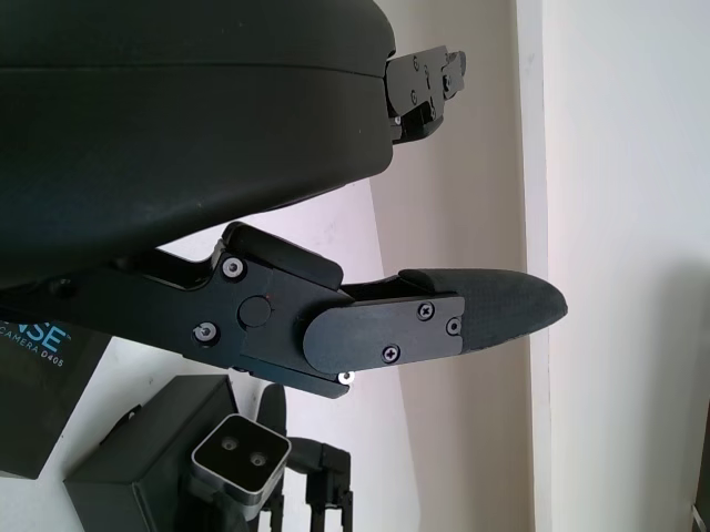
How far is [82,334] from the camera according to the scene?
145 mm

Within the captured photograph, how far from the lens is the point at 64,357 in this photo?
0.139 meters

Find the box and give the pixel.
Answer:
[155, 454]

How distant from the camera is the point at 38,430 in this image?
0.132m

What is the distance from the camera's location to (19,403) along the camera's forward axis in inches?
5.00

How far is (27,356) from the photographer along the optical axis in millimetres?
129

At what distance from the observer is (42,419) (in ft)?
0.437

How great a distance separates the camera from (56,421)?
0.449ft

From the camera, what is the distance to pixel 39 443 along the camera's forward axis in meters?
0.132
